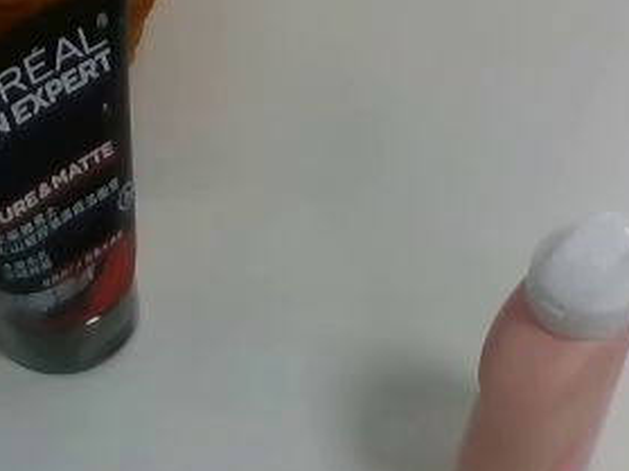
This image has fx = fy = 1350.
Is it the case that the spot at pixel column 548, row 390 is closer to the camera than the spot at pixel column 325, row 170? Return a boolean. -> true
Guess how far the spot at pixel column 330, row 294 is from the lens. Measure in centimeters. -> 46.5 centimetres
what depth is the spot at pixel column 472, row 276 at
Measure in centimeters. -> 47.2 centimetres
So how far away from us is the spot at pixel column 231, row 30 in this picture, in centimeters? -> 54.9 centimetres
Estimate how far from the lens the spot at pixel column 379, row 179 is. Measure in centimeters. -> 50.0 centimetres
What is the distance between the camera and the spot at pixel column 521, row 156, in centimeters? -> 50.9 centimetres
